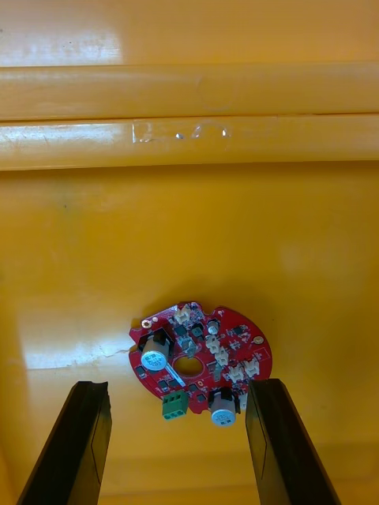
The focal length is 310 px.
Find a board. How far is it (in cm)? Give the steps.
Pixel: (202, 363)
Opposite edges: (129, 355), (271, 372)
Span in the image = sqrt((271 - 129)^2 + (372 - 355)^2) = 143 px
Physical span ≈ 9.2 cm
Distance = focal length * physical span / span in the image = 310 * 9.2 / 143 = 19.9 cm
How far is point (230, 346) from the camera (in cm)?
19.2
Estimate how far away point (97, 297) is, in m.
0.19
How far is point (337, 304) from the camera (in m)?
0.20
